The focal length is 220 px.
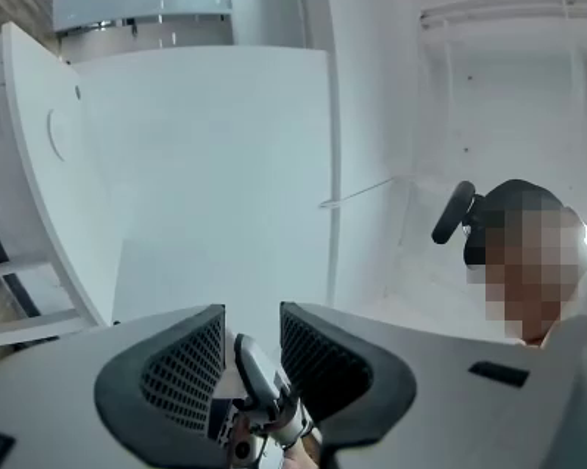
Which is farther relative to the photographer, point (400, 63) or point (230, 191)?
point (400, 63)

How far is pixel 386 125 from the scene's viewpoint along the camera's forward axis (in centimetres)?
170.9

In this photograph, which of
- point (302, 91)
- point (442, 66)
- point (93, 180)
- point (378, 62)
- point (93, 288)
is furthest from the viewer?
point (442, 66)

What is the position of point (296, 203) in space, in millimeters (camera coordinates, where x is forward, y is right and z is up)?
(1543, 23, 214)

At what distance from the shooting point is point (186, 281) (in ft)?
4.32

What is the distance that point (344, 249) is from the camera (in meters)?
1.98

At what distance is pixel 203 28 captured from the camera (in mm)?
2236

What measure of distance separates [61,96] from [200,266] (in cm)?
114.8

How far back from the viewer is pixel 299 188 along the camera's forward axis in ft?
4.94

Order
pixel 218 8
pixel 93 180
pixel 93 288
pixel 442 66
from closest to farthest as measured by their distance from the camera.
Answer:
pixel 93 288 → pixel 93 180 → pixel 442 66 → pixel 218 8

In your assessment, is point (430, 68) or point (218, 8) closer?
point (430, 68)

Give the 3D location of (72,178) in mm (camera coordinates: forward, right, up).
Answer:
(483, -695, 148)

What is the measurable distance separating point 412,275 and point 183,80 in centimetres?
296.4

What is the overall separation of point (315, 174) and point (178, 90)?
1.03 meters

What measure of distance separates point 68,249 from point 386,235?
2449 millimetres

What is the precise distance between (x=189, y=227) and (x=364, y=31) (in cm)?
186.4

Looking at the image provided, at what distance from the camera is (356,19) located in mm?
1150

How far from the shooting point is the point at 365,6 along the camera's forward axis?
114.1 cm

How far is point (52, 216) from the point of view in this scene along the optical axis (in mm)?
347

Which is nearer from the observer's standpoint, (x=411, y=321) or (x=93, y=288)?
(x=93, y=288)

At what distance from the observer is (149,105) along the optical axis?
79.4 centimetres

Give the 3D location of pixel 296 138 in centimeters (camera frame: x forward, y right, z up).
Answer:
(133.1, 3.0, 60.6)

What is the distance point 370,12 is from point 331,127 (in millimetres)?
1027
